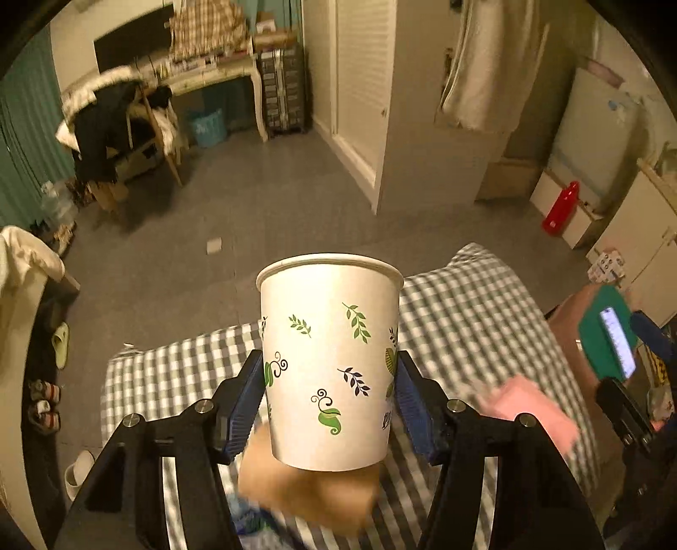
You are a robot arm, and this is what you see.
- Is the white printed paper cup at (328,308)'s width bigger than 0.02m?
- yes
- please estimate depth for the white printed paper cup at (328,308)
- 8.9cm
